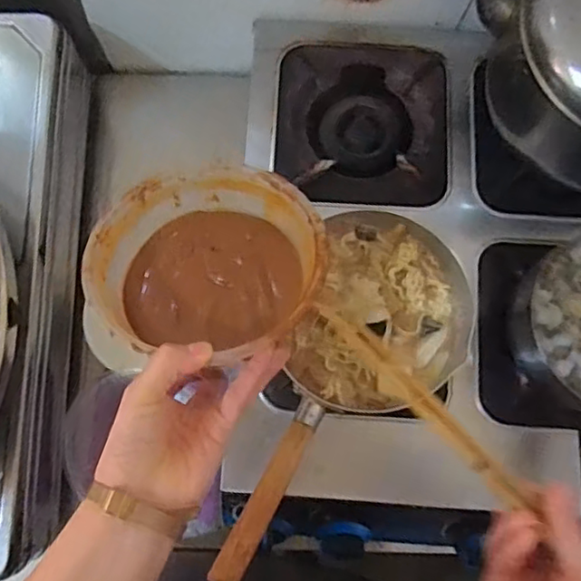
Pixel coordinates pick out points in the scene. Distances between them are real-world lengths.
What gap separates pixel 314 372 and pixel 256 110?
0.298 m

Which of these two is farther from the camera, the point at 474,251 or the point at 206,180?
the point at 474,251

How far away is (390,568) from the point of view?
3.470ft

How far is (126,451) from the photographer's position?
1.120 feet

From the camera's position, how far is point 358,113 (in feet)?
2.277

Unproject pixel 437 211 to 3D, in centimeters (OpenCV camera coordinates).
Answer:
(15.4, -8.3, 66.4)

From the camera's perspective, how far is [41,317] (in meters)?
0.613

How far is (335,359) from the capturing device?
558mm

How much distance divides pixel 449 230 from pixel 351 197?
10.8 centimetres

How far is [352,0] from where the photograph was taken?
2.179 ft

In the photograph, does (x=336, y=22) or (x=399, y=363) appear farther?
(x=336, y=22)

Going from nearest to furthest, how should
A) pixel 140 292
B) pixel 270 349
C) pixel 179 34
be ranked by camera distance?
1. pixel 270 349
2. pixel 140 292
3. pixel 179 34

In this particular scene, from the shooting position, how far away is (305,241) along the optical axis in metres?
0.437

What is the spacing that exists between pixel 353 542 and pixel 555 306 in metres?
0.293

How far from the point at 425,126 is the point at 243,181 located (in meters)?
0.307

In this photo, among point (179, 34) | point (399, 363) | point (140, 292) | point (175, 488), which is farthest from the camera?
point (179, 34)

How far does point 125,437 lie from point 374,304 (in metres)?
0.284

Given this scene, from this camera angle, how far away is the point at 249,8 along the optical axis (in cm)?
75.4

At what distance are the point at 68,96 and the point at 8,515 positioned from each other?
43.5cm

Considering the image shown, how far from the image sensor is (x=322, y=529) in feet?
2.002

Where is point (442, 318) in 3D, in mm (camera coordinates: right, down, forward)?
(138, 25, 574)

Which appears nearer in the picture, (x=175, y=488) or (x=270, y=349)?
(x=175, y=488)

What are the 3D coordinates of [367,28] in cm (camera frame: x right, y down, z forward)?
(8.6, -29.4, 69.8)
